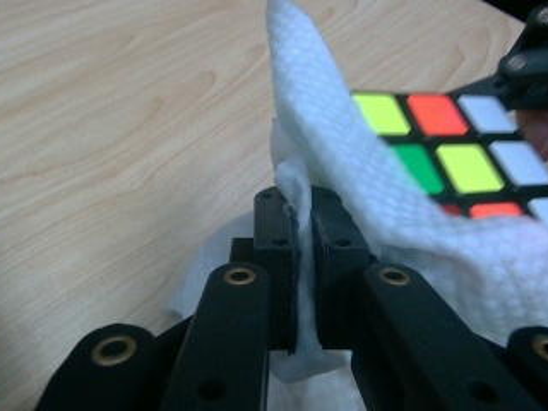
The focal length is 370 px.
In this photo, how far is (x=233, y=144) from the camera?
0.217 meters

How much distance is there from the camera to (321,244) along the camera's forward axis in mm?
81

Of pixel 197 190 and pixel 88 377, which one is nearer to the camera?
pixel 88 377

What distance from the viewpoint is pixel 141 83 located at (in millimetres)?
232

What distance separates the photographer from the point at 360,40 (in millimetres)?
293

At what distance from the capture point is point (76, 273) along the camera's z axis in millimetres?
163

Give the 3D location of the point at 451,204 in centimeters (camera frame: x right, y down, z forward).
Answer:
(5.6, 0.0, 11.9)

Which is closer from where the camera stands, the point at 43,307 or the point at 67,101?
the point at 43,307

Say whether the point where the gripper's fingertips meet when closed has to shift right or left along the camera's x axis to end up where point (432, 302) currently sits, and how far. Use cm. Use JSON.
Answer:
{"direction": "right", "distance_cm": 2.2}

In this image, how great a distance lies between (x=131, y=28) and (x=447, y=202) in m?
0.246

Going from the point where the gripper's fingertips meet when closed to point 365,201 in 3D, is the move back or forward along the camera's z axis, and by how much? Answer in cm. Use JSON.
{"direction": "back", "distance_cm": 2.3}

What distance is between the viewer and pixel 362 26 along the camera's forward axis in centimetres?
30.4

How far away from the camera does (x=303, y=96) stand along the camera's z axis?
3.83 inches

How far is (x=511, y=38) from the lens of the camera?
1.077 ft

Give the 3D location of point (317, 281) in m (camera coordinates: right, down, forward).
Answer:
(0.010, 0.017, 0.084)

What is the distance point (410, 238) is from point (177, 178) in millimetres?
140

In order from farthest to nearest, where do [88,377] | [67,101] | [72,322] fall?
[67,101], [72,322], [88,377]

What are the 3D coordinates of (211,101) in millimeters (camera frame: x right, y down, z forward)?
(-39, -65, 232)

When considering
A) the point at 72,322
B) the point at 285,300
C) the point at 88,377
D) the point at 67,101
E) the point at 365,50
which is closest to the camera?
the point at 88,377

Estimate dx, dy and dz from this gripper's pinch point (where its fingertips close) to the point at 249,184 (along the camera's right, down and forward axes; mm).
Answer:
(-19, -19, 89)

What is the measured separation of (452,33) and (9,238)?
0.352 m

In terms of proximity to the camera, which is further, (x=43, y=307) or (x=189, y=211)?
(x=189, y=211)

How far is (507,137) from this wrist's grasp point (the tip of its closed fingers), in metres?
0.086

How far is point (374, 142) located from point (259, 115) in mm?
143

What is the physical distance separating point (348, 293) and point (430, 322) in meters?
0.021

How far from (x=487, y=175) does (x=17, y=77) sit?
0.835ft

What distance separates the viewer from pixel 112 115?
21.5 centimetres
